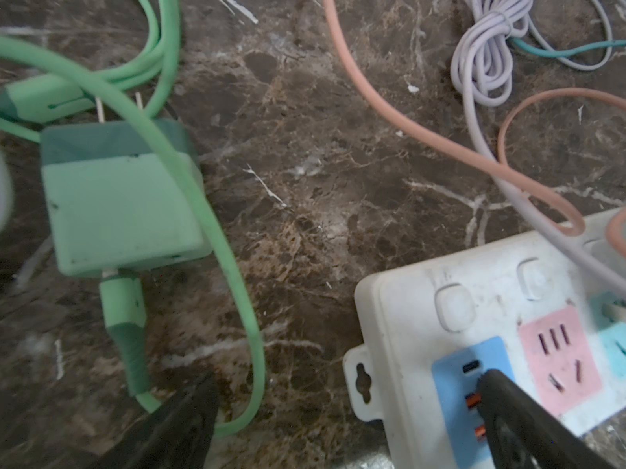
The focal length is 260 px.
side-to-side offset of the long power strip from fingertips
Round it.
Approximately 6cm right.

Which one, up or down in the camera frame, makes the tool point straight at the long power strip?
That's a move up.

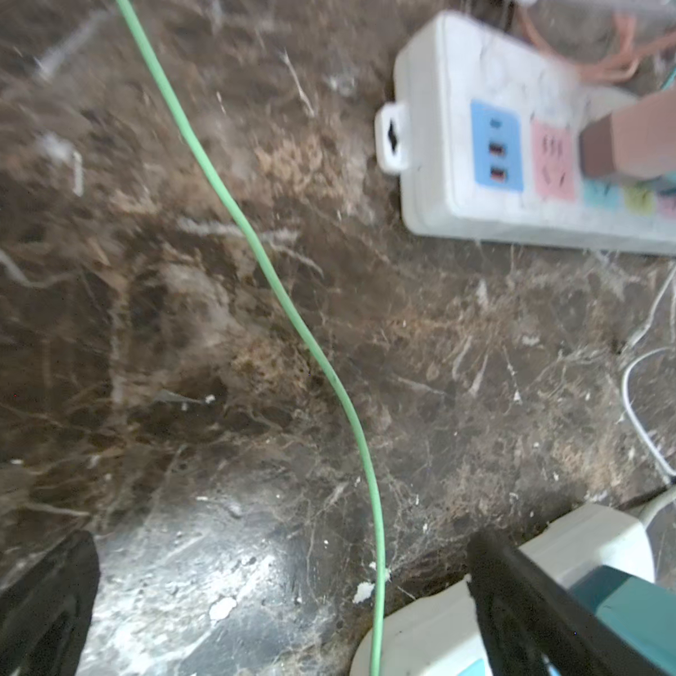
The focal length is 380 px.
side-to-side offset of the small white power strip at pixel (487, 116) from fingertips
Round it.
Approximately 9cm right.

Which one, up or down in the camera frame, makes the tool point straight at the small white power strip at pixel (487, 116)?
That's a move up.

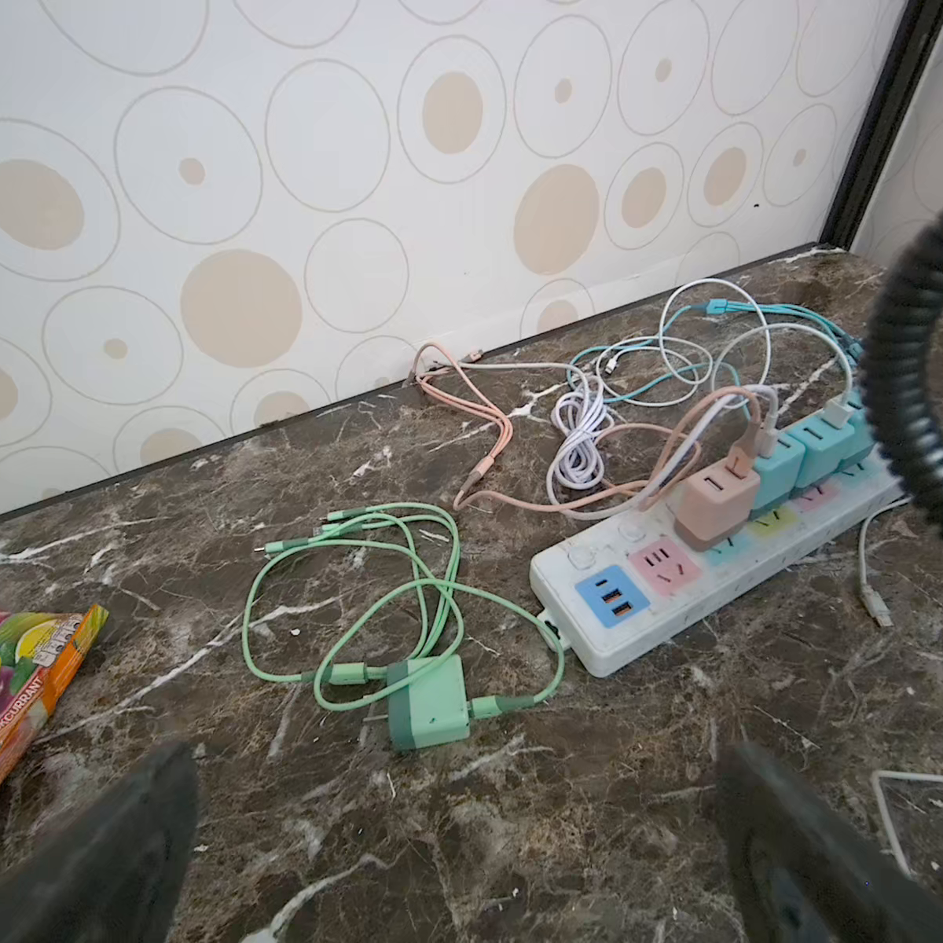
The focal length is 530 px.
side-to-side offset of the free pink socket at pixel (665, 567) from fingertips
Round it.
Approximately 14cm right.

